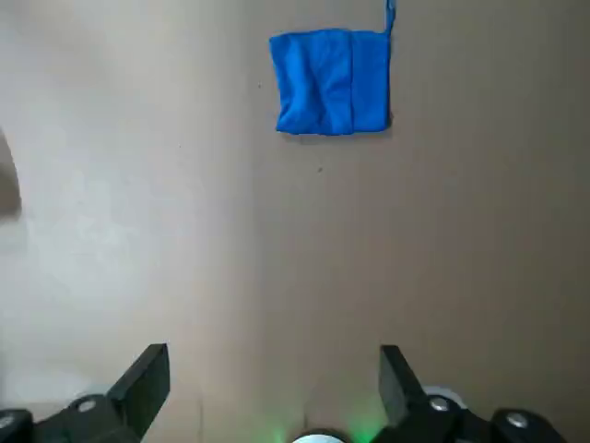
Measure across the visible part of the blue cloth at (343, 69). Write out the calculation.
Physical span ~ 16.7 cm
Edge pixels: (276, 75), (388, 65)
Span in the image = sqrt((388 - 276)**2 + (75 - 65)**2) = 112 px
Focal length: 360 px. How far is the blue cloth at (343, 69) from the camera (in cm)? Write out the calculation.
Depth = focal length * physical span / span in the image = 360 * 16.7 / 112 = 53.7 cm
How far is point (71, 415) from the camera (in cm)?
9.3
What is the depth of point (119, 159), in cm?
57.4
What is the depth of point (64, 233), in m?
0.607
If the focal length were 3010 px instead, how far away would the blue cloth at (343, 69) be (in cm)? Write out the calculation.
Depth = focal length * physical span / span in the image = 3010 * 16.7 / 112 = 448.8 cm
